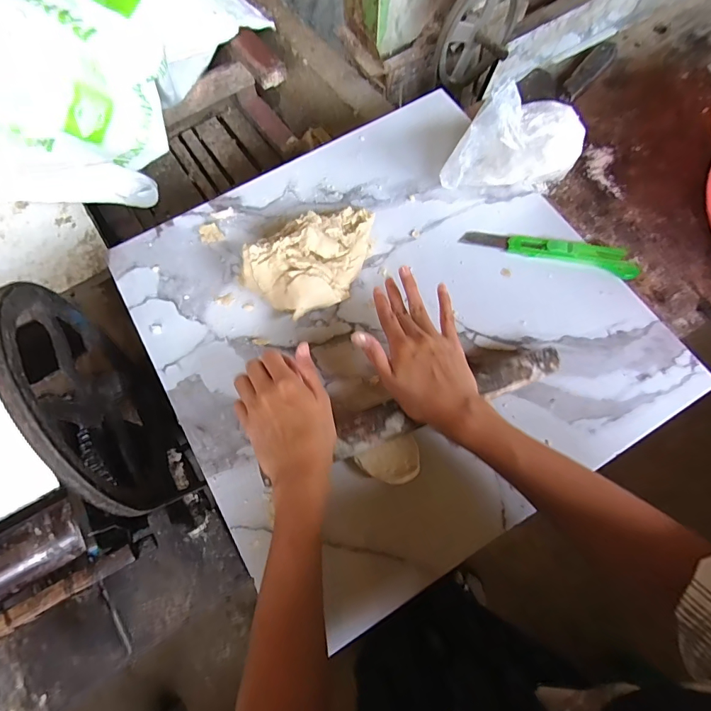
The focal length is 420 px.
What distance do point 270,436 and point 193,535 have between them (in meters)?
0.35

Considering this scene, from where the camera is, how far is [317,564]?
317mm

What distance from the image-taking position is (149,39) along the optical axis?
72.7cm

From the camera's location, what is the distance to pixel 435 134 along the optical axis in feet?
1.78

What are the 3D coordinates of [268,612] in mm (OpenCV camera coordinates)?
(-61, 178, 288)

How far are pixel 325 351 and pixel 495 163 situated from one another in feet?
0.98

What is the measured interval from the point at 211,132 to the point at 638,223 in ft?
3.26

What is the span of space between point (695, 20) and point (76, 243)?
1066 millimetres

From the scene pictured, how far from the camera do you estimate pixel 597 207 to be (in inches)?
20.28

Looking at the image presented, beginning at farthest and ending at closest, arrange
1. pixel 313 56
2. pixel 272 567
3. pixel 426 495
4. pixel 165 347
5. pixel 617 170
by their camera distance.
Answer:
pixel 313 56 → pixel 617 170 → pixel 165 347 → pixel 426 495 → pixel 272 567

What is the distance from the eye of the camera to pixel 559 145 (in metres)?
0.47

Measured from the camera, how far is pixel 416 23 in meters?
0.83

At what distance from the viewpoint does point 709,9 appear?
24.22 inches

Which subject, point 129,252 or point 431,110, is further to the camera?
point 431,110

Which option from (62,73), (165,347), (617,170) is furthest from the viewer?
(62,73)

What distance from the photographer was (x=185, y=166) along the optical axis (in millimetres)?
1029

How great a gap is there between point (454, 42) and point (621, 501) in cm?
89.0

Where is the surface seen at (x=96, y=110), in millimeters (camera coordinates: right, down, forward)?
(-464, -439, 747)

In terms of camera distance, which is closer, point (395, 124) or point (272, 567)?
point (272, 567)

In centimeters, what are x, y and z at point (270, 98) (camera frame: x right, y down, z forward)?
(-22.4, -68.1, 110.2)

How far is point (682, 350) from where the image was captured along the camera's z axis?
0.44m

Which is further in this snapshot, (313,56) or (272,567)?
(313,56)

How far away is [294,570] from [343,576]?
0.298ft
